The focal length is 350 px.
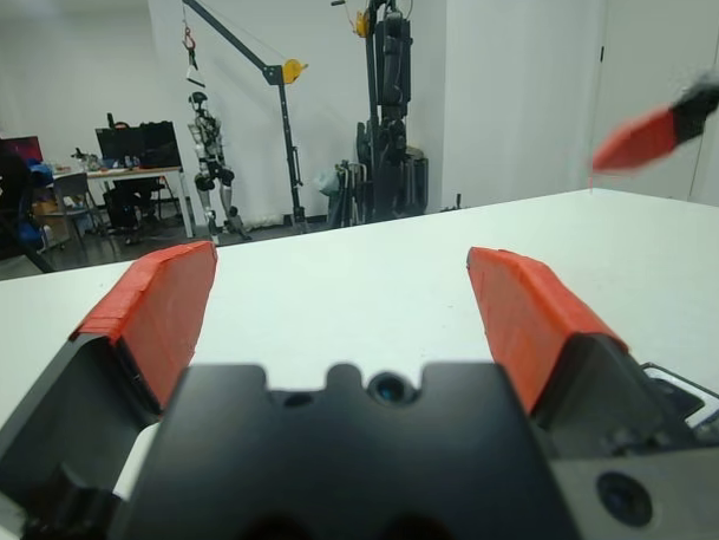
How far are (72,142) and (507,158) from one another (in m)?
3.604

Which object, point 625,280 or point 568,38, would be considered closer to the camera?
point 625,280

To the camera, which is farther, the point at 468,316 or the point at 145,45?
the point at 145,45

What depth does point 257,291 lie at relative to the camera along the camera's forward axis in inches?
17.50

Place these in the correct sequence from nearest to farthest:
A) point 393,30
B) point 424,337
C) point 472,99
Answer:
1. point 424,337
2. point 393,30
3. point 472,99

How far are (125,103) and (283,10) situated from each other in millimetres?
1567

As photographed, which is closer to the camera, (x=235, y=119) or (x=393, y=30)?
(x=393, y=30)

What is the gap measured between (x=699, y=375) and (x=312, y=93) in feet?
10.092

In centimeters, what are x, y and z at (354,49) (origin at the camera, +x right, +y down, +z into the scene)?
(-4.0, -172.3, 285.3)

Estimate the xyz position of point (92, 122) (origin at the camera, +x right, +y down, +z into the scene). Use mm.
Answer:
(-2298, -1272, 2992)

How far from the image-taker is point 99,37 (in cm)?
281.7

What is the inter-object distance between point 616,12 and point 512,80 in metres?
0.747

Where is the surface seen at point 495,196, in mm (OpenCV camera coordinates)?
(1047, -563, 2826)

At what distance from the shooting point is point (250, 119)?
281.5 cm

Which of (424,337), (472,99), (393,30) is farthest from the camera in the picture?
(472,99)

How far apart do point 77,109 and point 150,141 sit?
802mm

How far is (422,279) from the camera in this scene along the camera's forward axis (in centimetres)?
47.0

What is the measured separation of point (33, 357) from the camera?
33.7 centimetres

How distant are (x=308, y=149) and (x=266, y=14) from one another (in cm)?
96.7

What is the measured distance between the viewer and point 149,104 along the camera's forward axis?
3.057m

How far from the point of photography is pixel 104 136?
274.5 centimetres

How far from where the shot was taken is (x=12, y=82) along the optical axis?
2.749 meters

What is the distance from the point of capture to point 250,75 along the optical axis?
271.1 cm
